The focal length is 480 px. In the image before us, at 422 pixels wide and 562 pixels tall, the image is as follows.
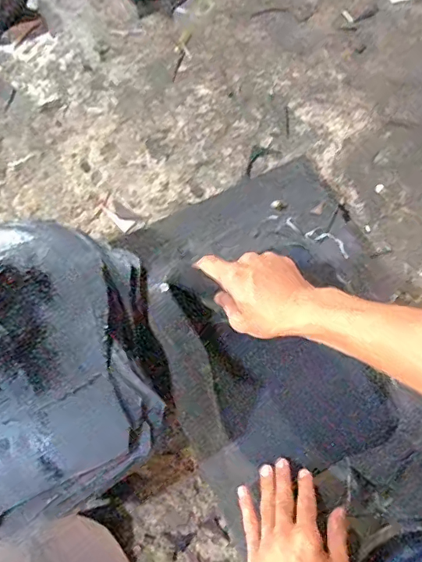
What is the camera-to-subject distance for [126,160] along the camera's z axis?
2.203 feet

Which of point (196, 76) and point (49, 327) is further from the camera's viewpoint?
point (196, 76)

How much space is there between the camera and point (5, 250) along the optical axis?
50.3 cm

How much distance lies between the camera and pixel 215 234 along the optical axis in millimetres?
616

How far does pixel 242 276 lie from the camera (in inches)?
18.13

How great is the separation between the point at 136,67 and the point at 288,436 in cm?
53.7

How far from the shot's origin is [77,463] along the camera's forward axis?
429mm

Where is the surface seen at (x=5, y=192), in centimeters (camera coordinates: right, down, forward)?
(-26.8, -11.1, 65.8)

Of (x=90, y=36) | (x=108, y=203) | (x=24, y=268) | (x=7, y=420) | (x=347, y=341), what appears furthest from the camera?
(x=90, y=36)

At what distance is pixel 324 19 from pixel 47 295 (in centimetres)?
55.6

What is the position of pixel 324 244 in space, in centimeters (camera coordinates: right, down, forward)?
(14.0, -4.2, 59.8)

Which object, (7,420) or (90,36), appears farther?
(90,36)

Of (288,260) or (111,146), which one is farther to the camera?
(111,146)

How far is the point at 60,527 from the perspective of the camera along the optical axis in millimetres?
492

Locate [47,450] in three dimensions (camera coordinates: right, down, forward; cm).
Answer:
(-15.0, 15.8, 43.2)

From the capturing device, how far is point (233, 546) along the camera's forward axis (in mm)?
491

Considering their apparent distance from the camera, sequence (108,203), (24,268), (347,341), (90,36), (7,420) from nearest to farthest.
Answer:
(347,341)
(7,420)
(24,268)
(108,203)
(90,36)

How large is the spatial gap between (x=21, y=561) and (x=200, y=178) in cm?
50.2

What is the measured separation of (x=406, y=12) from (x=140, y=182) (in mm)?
450

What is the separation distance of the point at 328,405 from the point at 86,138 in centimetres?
47.4

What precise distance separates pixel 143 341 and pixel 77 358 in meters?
0.119

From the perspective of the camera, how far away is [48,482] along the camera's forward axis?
1.389 feet

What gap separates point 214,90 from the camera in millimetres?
694
